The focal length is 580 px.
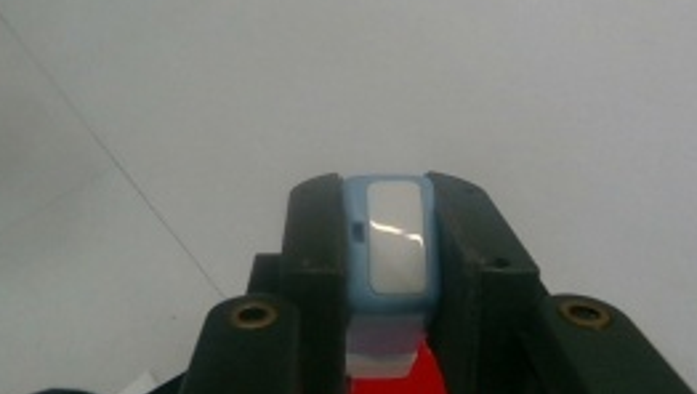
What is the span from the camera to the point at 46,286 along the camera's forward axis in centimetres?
21.5

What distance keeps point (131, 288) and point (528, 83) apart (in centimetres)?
19.1

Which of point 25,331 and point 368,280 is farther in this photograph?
point 25,331

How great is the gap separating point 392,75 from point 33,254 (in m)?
0.174

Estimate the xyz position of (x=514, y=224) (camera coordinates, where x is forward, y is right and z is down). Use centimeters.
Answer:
(21.8, 6.2, 1.0)

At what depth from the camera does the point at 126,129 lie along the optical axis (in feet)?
0.868

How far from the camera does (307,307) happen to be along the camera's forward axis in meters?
0.069

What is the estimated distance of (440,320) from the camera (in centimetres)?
7.8

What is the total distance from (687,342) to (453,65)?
15.3 centimetres

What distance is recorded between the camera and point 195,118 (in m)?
0.266

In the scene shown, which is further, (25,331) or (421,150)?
(421,150)

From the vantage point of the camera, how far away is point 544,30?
11.40 inches

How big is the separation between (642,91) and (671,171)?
0.047 metres

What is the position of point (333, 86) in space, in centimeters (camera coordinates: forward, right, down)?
(27.4, -0.7, -5.2)

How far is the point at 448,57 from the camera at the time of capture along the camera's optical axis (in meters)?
0.281

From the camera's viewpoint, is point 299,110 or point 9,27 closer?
point 299,110

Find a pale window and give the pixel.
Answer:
(395,238)

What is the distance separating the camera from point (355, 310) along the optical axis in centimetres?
7.8
